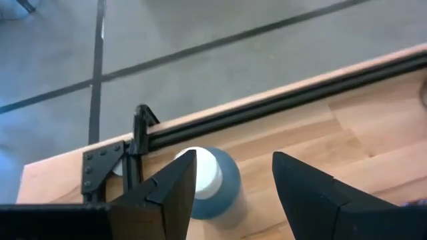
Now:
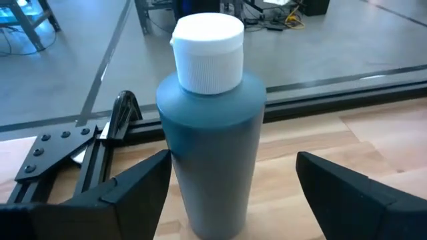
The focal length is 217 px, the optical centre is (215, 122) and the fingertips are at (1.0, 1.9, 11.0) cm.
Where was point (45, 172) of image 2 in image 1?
[99, 185]
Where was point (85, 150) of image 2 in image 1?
[121, 163]
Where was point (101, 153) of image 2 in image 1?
[134, 164]
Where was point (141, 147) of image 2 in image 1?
[162, 152]
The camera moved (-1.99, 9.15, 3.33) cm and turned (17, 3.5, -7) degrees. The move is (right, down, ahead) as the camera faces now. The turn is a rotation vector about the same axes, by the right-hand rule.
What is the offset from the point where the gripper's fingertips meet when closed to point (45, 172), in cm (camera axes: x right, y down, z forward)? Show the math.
In image 1: (99, 185)
Lens distortion: small
With the camera's turn undone = (99, 185) rotated by (-17, -3.5, 7) degrees = (51, 249)
Parallax in y = 249 - 172 = 77 px
Pixels from centre = 249 - 122 = 127 px
Depth = (focal length * move down - pixels from centre * move ahead) / parallax = (217 * 9.15 - 127 * 3.33) / 77 = (1985.55 - 422.91) / 77 = 1562.64 / 77 = 20.3 cm
Right of the camera: about -16.2 cm
Down from the camera: about 4.8 cm
From the fingertips = (right, down, depth) - fingertips = (-16.2, 4.8, 20.3) - (1.0, 1.9, 11.0) = (-17.2, 2.9, 9.3) cm
Would the fingertips close on that exact spot? no
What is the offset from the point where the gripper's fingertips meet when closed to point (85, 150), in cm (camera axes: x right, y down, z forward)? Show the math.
In image 1: (121, 163)
Lens distortion: small
With the camera's turn undone = (121, 163) rotated by (-17, -3.5, 7) degrees = (85, 223)
Parallax in y = 223 - 150 = 73 px
Pixels from centre = 223 - 122 = 101 px
Depth = (focal length * move down - pixels from centre * move ahead) / parallax = (217 * 9.15 - 101 * 3.33) / 73 = (1985.55 - 336.33) / 73 = 1649.22 / 73 = 22.6 cm
Right of the camera: about -13.7 cm
Down from the camera: about 3.0 cm
From the fingertips = (right, down, depth) - fingertips = (-13.7, 3.0, 22.6) - (1.0, 1.9, 11.0) = (-14.7, 1.1, 11.6) cm
Would the fingertips close on that exact spot? no
